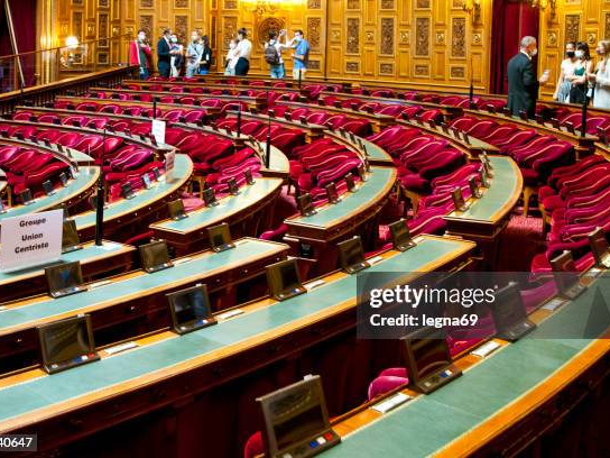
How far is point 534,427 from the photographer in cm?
265

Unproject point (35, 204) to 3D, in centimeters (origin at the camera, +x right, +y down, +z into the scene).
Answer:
(-218, -19, 700)

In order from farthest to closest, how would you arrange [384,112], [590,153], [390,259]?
[384,112] > [590,153] > [390,259]

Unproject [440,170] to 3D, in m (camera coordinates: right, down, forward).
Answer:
(1.32, -0.57, 8.49)

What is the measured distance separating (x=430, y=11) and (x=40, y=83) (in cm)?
774

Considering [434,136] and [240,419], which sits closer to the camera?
[240,419]

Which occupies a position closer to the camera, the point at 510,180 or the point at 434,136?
the point at 510,180

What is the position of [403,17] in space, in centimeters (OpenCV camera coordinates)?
(190, -408, 1684)

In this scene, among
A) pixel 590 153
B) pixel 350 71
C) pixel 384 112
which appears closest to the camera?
pixel 590 153

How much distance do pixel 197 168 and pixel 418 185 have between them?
9.62 ft

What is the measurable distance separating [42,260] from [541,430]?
3.04 meters

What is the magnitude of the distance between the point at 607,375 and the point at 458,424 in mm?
852

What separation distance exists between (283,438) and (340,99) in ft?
39.4

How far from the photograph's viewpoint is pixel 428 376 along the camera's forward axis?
2862 millimetres

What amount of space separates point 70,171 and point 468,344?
7269mm

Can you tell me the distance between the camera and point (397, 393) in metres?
2.79

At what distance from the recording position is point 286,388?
93.9 inches

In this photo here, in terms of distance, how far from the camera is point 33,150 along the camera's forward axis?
1086cm

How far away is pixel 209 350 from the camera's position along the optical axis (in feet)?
10.8

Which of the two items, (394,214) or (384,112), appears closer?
(394,214)

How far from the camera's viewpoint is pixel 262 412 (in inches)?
90.5

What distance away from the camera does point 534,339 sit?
10.6 feet

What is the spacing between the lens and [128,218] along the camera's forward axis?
652 centimetres
